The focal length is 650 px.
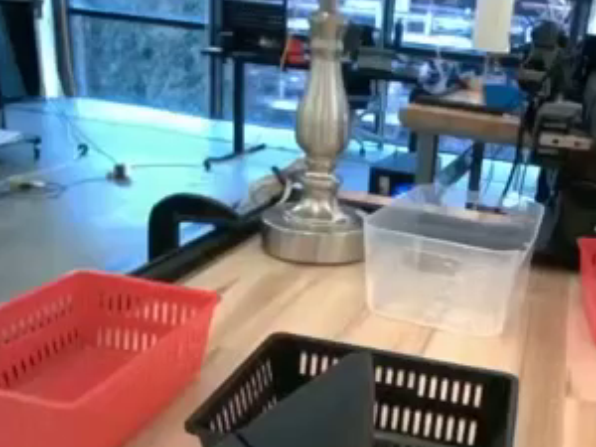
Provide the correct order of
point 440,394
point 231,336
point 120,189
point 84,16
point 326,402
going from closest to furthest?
point 326,402 → point 440,394 → point 231,336 → point 120,189 → point 84,16

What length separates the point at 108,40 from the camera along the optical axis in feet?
18.13

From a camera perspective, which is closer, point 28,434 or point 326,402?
point 326,402

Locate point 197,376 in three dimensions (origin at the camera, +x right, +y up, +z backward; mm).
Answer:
(-68, -108, -469)

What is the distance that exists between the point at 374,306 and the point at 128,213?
349.6 cm

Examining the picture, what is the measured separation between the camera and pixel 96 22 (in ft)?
18.07

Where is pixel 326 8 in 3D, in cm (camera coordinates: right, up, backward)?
(3.2, 21.2, -66.1)

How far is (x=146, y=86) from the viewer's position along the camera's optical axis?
5549mm

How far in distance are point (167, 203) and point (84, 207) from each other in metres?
3.38

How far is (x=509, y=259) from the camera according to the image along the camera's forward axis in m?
0.51

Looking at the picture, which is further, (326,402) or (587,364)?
(587,364)

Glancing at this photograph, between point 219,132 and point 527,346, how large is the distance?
508.3 centimetres

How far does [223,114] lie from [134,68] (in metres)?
0.78

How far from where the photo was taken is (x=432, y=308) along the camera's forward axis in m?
0.55

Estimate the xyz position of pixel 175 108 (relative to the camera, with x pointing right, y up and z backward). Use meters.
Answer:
(-0.937, 0.912, -5.537)

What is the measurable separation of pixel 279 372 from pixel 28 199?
3.99m

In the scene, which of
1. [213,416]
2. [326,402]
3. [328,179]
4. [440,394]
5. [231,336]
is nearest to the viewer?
[326,402]

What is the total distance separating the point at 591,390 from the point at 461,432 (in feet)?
0.46

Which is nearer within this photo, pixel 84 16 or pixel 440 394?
pixel 440 394

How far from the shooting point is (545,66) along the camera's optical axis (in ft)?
2.19

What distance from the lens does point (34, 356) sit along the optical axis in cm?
45.4

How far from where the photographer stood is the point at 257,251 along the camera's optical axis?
2.356 ft

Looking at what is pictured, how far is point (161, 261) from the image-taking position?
25.08 inches
